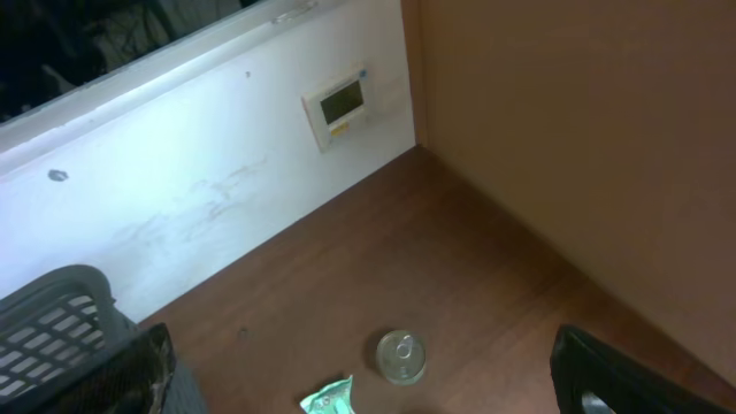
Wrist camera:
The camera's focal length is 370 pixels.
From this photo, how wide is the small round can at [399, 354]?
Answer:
Roughly 7.2 cm.
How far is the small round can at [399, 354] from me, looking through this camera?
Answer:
Roughly 56.3 cm.
